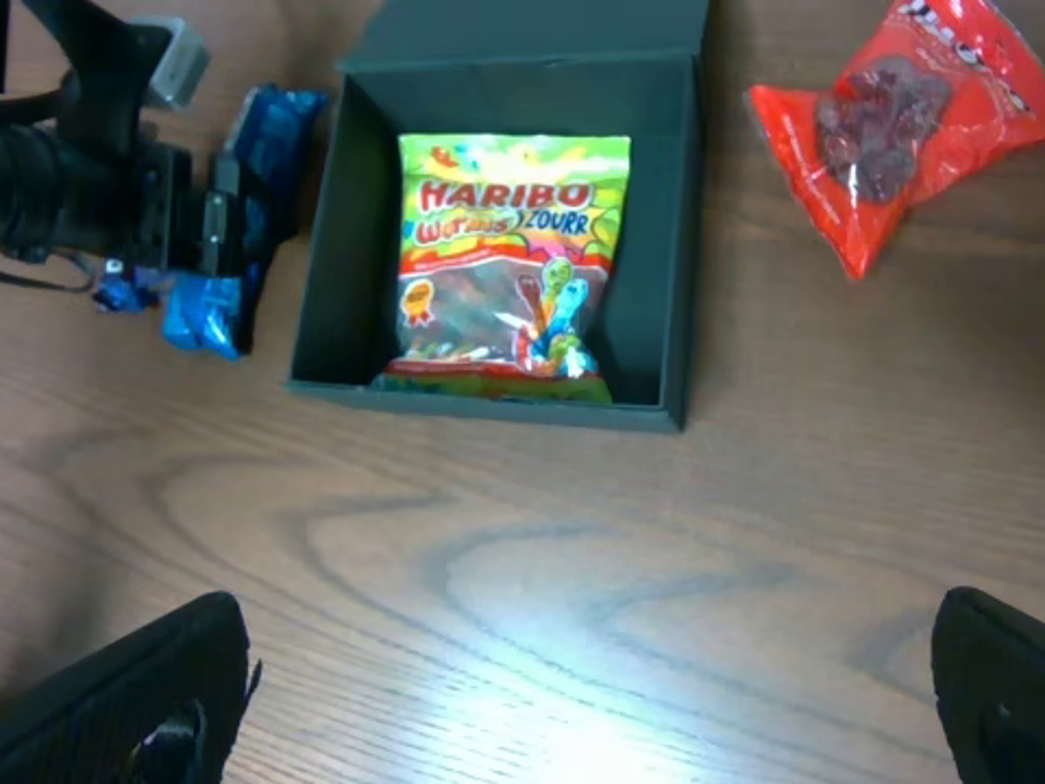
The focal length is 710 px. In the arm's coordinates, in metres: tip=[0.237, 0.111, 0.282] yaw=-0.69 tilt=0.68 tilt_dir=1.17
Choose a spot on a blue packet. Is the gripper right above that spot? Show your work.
Blue packet: pixel (210, 308)
Where the gripper would land: (705, 574)
Offset right in the image ≈ -0.297 m
Offset up in the image ≈ 0.157 m
Image right, in the arm's axes = (cos(yaw), sin(yaw)) = (cos(-0.69), sin(-0.69)) = (0.771, -0.637)
Image up, in the arm's axes = (-sin(yaw), cos(yaw)) = (0.637, 0.771)
Move = offset right · image right + offset up · image up = -0.297 · (0.771, -0.637) + 0.157 · (0.637, 0.771) = (-0.129, 0.310) m
Target = tip + move = (0.237, 0.111) + (-0.129, 0.310) = (0.108, 0.421) m
Distance to move = √((-0.129)² + 0.310²) = 0.336 m
Lined up (within 0.02 m)? 0.336 ≥ 0.02, so no
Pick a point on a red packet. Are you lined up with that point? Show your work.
Red packet: pixel (941, 99)
Where the gripper would land: (705, 574)
Offset right in the image ≈ 0.127 m
Offset up in the image ≈ 0.234 m
Image right, in the arm's axes = (cos(yaw), sin(yaw)) = (cos(-0.69), sin(-0.69)) = (0.771, -0.637)
Image up, in the arm's axes = (-sin(yaw), cos(yaw)) = (0.637, 0.771)
Move = offset right · image right + offset up · image up = 0.127 · (0.771, -0.637) + 0.234 · (0.637, 0.771) = (0.247, 0.100) m
Target = tip + move = (0.237, 0.111) + (0.247, 0.100) = (0.484, 0.211) m
Distance to move = √(0.247² + 0.100²) = 0.266 m
Lined up (within 0.02 m)? 0.266 ≥ 0.02, so no
